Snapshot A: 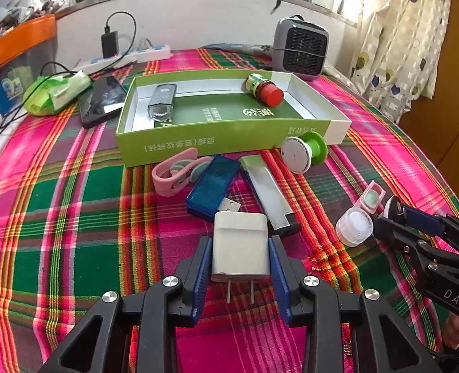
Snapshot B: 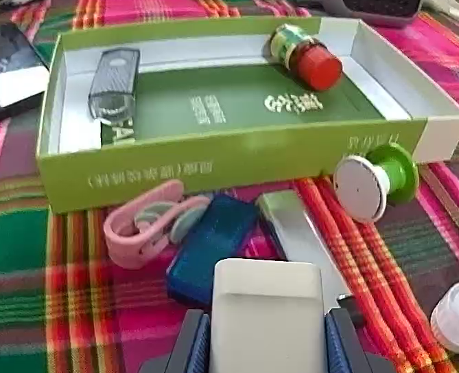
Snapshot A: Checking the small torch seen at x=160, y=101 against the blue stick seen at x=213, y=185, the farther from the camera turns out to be the small torch.
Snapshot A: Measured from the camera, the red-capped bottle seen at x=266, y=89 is 23.8 centimetres away.
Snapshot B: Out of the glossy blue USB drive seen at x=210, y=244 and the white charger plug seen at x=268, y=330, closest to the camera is the white charger plug.
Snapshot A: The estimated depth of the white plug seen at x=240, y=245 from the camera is 11.0 centimetres.
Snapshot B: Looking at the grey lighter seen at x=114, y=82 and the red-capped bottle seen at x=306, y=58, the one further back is the red-capped bottle.
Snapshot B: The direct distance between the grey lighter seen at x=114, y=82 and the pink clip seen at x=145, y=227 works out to 10.6 centimetres.
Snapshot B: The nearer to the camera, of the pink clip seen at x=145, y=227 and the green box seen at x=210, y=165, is the pink clip.
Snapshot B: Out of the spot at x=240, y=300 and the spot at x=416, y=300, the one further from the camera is the spot at x=416, y=300.
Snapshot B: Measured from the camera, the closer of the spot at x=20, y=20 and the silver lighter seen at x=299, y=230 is the silver lighter seen at x=299, y=230.
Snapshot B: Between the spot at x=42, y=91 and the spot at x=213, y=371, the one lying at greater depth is the spot at x=42, y=91.
